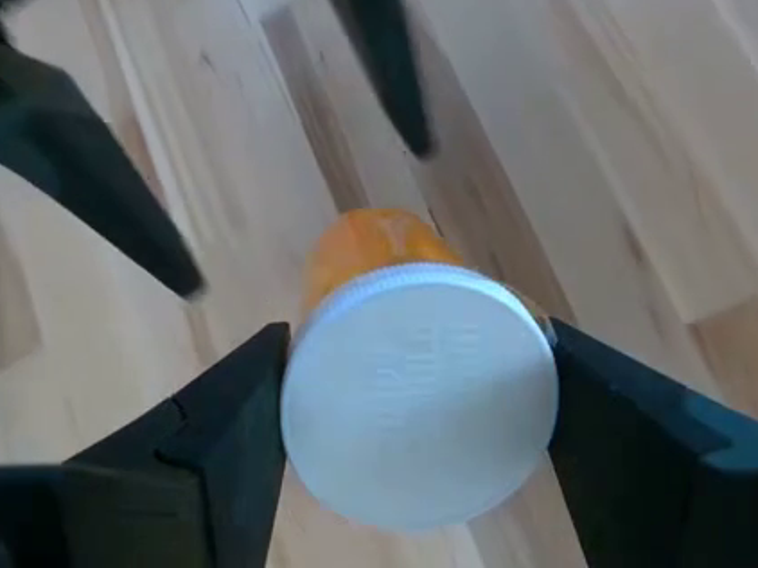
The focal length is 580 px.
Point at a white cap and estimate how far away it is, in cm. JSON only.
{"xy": [417, 399], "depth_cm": 8.9}
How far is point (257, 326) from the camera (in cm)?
30.5
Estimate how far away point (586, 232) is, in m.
0.286
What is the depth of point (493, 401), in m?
0.090
